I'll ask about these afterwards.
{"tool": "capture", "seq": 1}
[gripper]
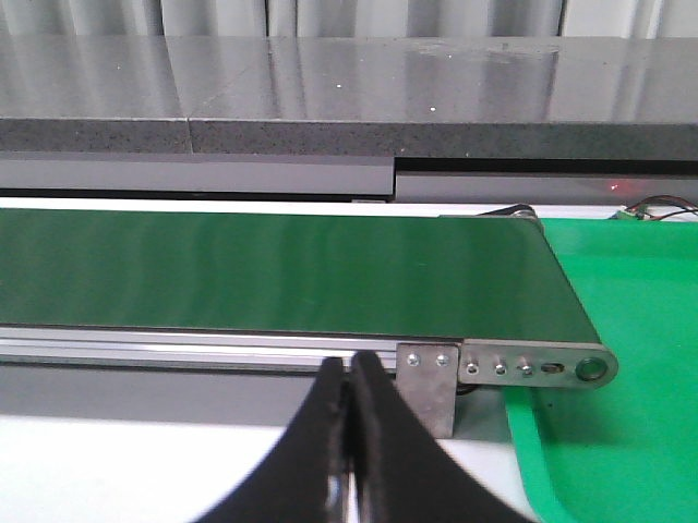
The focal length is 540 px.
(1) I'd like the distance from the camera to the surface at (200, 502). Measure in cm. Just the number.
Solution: 29
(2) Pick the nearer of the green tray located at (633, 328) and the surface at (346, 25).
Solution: green tray located at (633, 328)
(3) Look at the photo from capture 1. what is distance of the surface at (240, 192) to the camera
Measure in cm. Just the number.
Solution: 63
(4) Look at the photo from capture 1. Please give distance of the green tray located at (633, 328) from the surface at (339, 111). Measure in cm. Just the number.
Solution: 37
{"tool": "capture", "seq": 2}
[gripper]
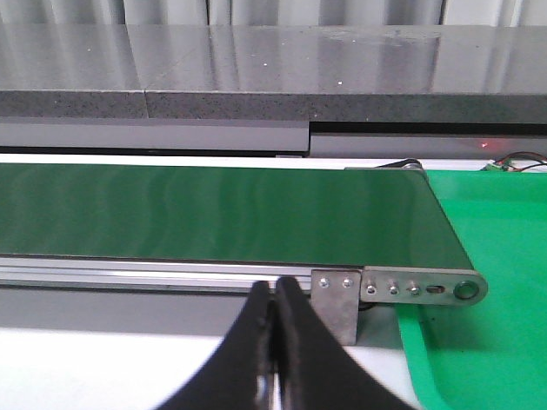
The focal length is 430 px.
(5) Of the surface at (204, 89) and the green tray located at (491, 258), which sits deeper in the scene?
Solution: surface at (204, 89)
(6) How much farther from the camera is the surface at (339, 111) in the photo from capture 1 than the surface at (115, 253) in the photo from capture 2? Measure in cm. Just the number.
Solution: 29
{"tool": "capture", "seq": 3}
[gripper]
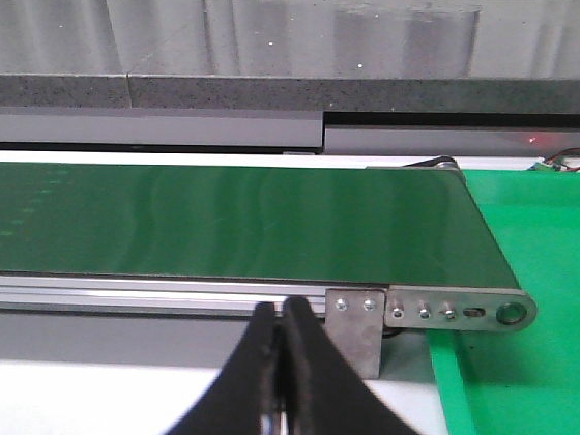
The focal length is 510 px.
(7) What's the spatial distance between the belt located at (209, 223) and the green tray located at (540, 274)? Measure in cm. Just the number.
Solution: 26
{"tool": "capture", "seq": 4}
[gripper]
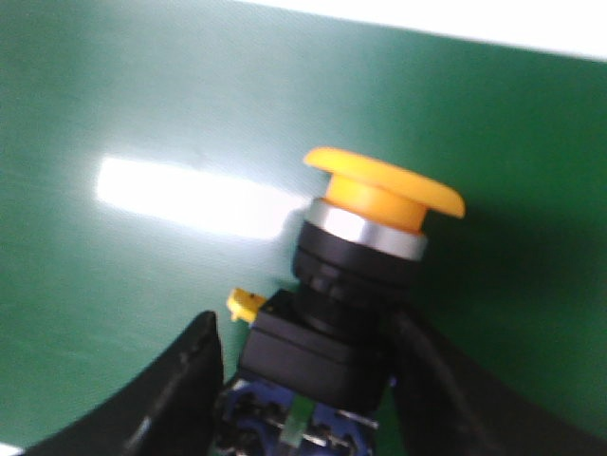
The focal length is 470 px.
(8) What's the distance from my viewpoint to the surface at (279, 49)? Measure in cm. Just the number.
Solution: 14
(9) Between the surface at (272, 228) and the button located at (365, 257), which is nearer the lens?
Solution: button located at (365, 257)
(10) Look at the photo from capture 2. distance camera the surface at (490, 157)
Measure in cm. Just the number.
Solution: 61
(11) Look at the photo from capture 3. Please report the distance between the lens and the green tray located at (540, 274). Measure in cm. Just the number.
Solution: 41
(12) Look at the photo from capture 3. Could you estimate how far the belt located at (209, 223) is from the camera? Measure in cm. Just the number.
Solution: 35
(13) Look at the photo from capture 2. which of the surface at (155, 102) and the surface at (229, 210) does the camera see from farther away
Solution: surface at (155, 102)
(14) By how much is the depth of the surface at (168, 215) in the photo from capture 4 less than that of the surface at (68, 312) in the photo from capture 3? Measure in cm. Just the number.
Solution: 22
